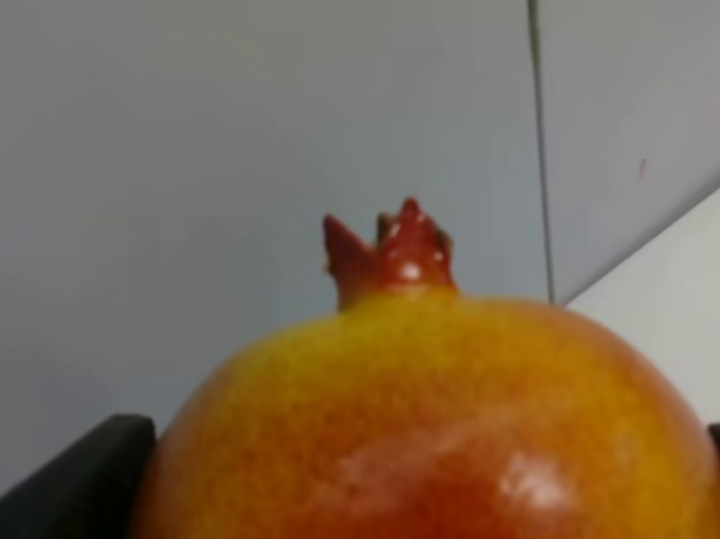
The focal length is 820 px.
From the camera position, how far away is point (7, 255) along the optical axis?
279 mm

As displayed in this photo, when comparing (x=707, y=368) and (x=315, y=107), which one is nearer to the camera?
(x=315, y=107)

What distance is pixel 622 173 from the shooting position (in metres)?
0.454

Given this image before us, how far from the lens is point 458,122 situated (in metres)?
0.355

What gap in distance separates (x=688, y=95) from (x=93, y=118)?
0.314 m

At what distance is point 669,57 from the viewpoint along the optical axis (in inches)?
16.02

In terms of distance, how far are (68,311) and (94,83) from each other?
8.9cm

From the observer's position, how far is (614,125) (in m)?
0.420

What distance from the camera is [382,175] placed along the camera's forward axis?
13.73 inches

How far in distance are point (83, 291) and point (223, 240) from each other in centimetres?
5.4

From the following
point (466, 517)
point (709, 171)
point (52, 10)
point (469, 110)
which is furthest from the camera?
point (709, 171)

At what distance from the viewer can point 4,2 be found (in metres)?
0.233

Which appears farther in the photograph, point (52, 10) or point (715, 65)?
point (715, 65)

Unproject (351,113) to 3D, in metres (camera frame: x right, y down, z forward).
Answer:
(-0.003, -0.060, 0.319)

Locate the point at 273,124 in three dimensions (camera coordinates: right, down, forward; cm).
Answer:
(-3.1, -5.3, 30.3)

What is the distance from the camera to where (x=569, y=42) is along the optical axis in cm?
36.3

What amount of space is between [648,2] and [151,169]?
0.237 meters

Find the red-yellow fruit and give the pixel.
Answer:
(431, 445)
